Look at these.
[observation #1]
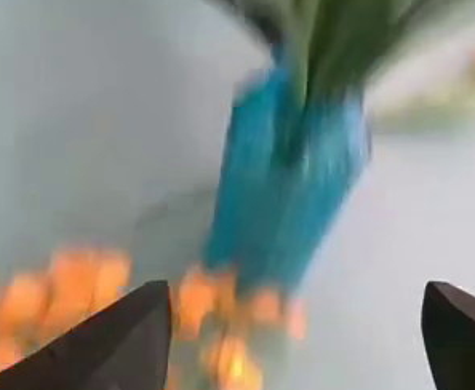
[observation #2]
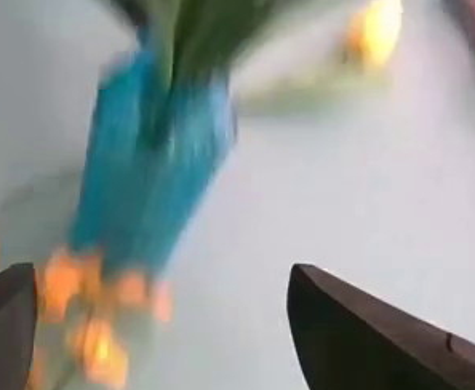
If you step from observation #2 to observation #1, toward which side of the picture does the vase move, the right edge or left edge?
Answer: Right edge
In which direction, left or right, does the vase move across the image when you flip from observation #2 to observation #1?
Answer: Right
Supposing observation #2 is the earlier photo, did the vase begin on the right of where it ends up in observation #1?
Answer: No
